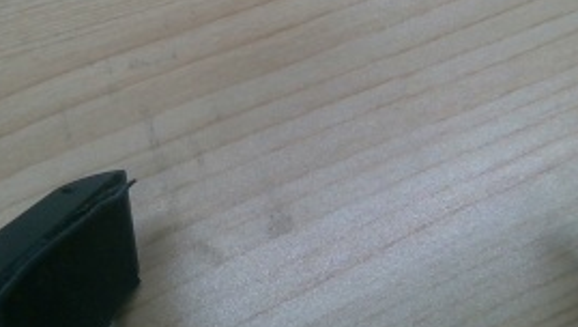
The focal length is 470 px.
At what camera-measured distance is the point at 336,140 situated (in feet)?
0.36

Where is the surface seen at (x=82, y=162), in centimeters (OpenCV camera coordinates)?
(-4.8, 0.0, 11.0)

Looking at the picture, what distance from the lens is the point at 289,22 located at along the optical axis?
0.13 metres

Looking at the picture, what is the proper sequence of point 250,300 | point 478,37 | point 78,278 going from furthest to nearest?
point 478,37 > point 250,300 > point 78,278

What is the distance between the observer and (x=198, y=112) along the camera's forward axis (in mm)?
115

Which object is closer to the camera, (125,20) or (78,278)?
(78,278)

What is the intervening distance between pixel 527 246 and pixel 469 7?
0.220 feet

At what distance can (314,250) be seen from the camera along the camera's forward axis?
9.8cm

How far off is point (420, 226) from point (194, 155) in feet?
0.18

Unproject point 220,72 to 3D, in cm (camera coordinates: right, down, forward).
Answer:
(-1.7, -2.3, 12.0)

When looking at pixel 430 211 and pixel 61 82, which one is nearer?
pixel 430 211

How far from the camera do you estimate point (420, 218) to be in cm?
10.0

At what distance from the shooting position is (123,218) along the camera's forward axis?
3.20 inches

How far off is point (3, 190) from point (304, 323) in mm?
74

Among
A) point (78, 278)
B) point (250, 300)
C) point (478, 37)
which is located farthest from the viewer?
point (478, 37)

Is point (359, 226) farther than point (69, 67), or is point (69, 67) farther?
point (69, 67)

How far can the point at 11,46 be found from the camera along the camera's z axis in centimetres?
12.7

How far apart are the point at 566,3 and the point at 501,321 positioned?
90 millimetres

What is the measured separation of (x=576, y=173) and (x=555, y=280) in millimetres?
26

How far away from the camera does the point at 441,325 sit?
0.09 meters

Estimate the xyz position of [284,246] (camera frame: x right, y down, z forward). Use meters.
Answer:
(-0.001, 0.018, 0.099)

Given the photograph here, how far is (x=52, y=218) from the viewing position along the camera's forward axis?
0.07 m
